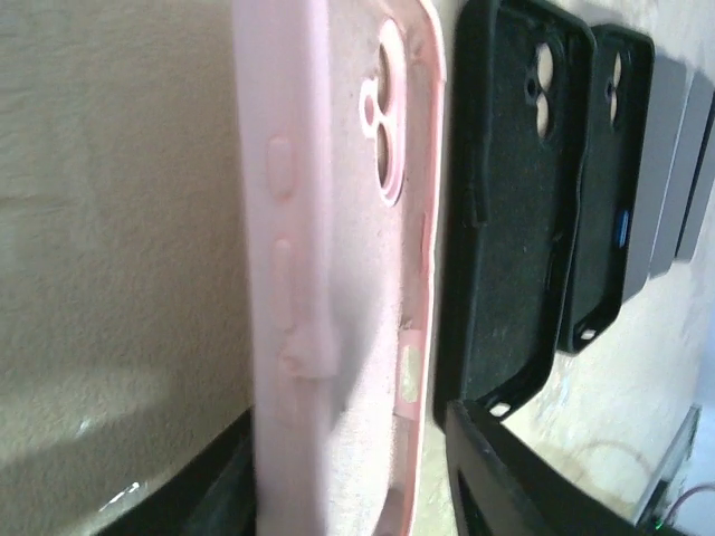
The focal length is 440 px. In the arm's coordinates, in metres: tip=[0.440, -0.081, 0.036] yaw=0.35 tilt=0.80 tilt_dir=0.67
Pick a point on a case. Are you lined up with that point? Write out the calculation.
Case: pixel (623, 50)
Going straight down, the gripper lands at: (306, 390)
Error right in the picture ≈ 0.193 m
Error up in the picture ≈ 0.109 m
Picture right, in the arm's axes = (cos(yaw), sin(yaw)) = (cos(0.35), sin(0.35)) = (0.939, 0.343)
Picture up, in the arm's axes = (-sin(yaw), cos(yaw)) = (-0.343, 0.939)
Move = error right × picture right + error up × picture up = 0.193 × (0.939, 0.343) + 0.109 × (-0.343, 0.939) = (0.144, 0.169) m
Goal = tip + move = (0.440, -0.081) + (0.144, 0.169) = (0.584, 0.088) m
Length of the move = √(0.144² + 0.169²) = 0.222 m
Lined up (within 0.02 m)? 0.222 ≥ 0.02, so no
